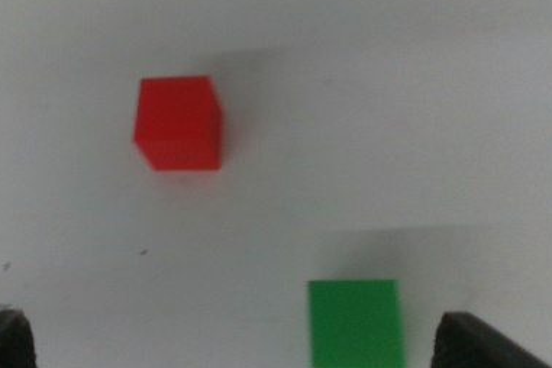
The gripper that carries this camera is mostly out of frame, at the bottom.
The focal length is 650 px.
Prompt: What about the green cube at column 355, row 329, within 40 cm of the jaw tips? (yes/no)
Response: yes

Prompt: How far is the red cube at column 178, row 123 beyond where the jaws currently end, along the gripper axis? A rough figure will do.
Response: The red cube at column 178, row 123 lies ahead of the gripper tips, along the gripper axis, by 13 in.

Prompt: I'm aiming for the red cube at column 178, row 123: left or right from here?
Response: With the gripper as reference, the red cube at column 178, row 123 sits to the left.

